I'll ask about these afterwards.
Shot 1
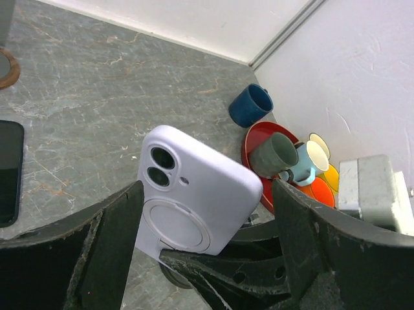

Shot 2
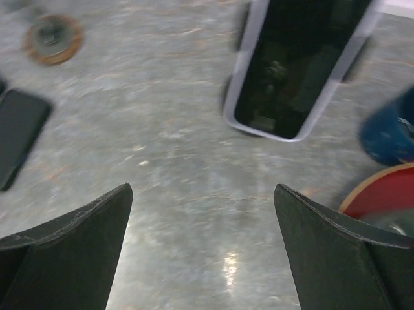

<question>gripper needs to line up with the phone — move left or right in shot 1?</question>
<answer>Left.</answer>
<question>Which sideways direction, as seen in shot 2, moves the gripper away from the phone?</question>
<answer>Left.</answer>
